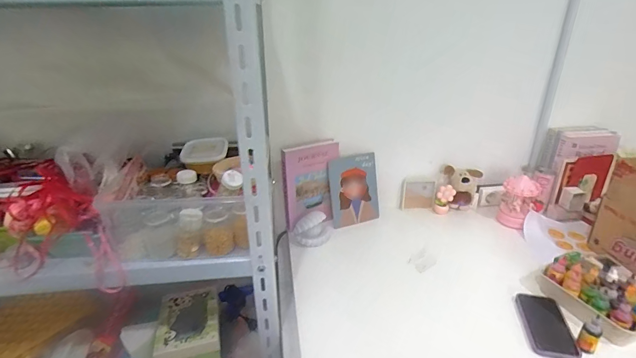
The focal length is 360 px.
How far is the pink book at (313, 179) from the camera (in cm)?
103.5
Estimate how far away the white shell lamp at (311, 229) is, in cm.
97.8
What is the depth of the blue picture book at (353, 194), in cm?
106.4
